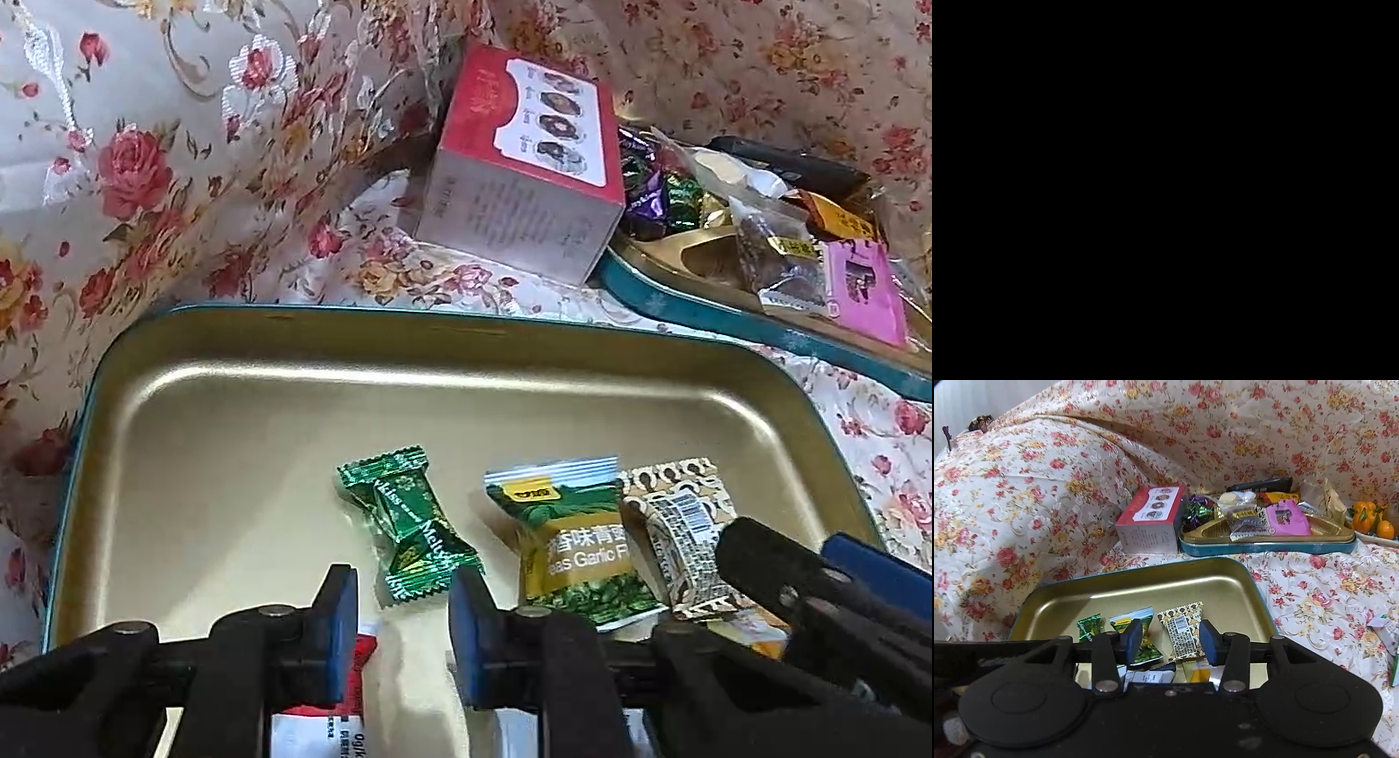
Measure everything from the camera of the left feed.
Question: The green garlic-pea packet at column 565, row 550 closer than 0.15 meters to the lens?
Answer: Nope

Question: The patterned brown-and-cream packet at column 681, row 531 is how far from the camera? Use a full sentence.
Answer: Looking through the camera, the patterned brown-and-cream packet at column 681, row 531 is about 0.240 meters away.

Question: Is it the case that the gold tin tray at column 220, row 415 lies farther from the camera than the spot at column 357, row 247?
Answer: Nope

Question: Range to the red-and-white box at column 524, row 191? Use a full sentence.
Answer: Along the camera's viewing axis, the red-and-white box at column 524, row 191 is 0.323 meters out.

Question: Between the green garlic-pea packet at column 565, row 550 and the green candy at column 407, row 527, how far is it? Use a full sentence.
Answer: The green candy at column 407, row 527 and the green garlic-pea packet at column 565, row 550 are 0.053 meters apart.

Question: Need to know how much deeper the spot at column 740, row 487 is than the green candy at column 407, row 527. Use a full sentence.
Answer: From the camera, the spot at column 740, row 487 is more distant than the green candy at column 407, row 527 by 0.070 meters.

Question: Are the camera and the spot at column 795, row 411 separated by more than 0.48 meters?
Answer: Nope

